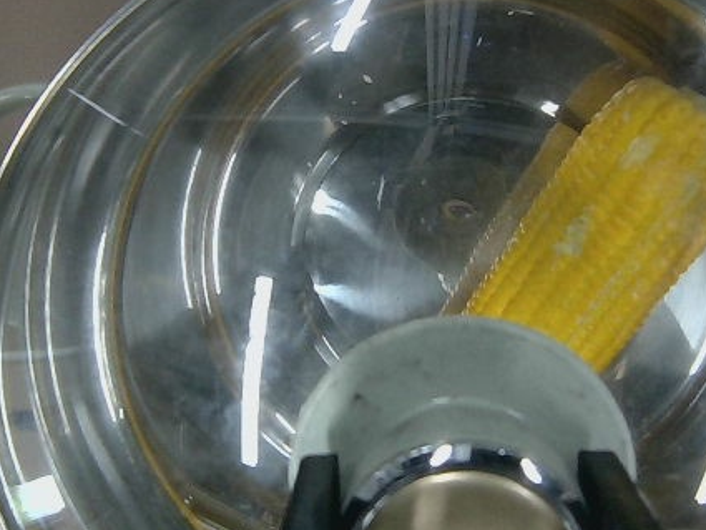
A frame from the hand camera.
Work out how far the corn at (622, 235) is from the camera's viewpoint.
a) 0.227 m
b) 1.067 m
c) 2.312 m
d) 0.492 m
a
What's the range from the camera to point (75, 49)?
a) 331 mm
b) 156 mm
a
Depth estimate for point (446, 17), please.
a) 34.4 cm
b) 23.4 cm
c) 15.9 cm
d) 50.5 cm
b
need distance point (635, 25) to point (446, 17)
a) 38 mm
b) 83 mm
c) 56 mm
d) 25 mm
c
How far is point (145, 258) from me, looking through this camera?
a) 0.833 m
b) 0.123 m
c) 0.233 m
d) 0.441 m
c
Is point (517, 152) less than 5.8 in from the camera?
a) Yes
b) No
b
